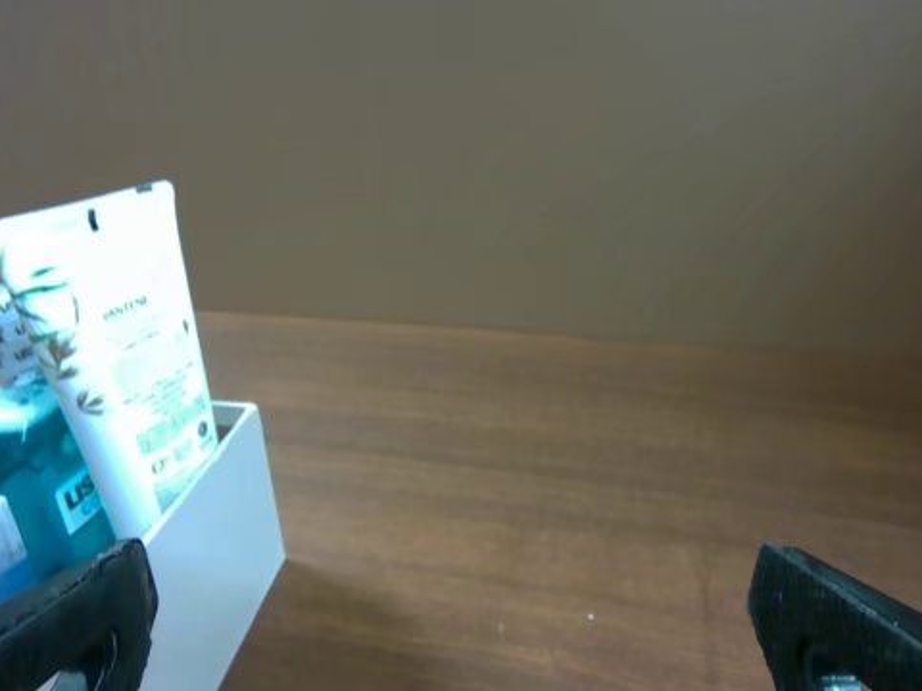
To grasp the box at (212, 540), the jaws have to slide left.
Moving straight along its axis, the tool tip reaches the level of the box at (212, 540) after 5.3 in.
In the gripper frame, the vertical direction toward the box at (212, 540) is down.
